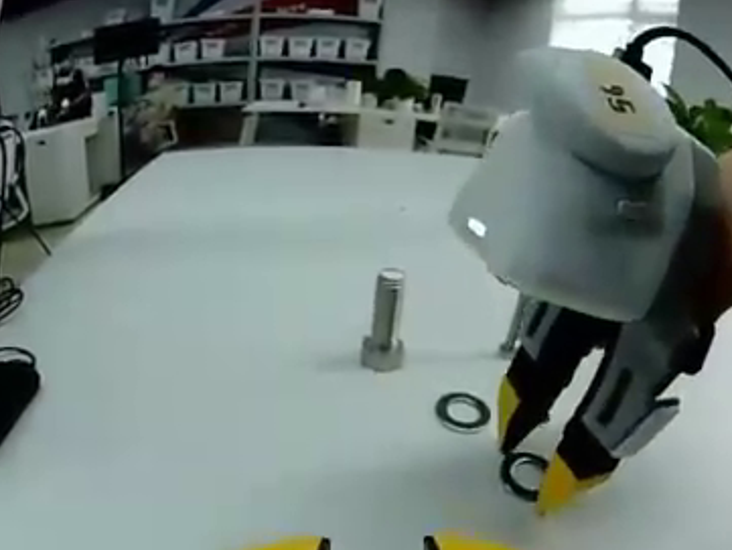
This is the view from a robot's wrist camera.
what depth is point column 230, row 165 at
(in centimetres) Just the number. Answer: 89.1
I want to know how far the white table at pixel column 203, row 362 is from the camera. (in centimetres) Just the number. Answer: 28.4
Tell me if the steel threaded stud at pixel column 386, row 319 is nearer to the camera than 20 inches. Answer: yep
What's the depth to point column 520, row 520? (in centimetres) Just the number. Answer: 18.5
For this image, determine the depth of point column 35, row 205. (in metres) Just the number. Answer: 2.680
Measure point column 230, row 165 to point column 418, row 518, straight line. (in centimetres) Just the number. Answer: 85.7
